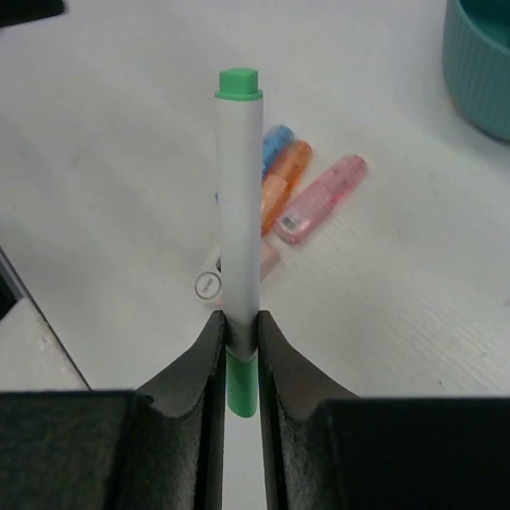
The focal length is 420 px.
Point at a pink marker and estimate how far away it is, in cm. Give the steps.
Pixel: (308, 209)
Edge pixels: (281, 237), (360, 157)
Span in pixels = sqrt((360 - 281)^2 + (237 - 157)^2) = 112 px
Actual span: about 8.6 cm
Distance = focal length * actual span / span in pixels = 420 * 8.6 / 112 = 32.2 cm
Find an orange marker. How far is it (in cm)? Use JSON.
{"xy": [285, 174], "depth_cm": 33.0}
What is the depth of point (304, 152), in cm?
33.3
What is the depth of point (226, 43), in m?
0.403
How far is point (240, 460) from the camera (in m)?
0.293
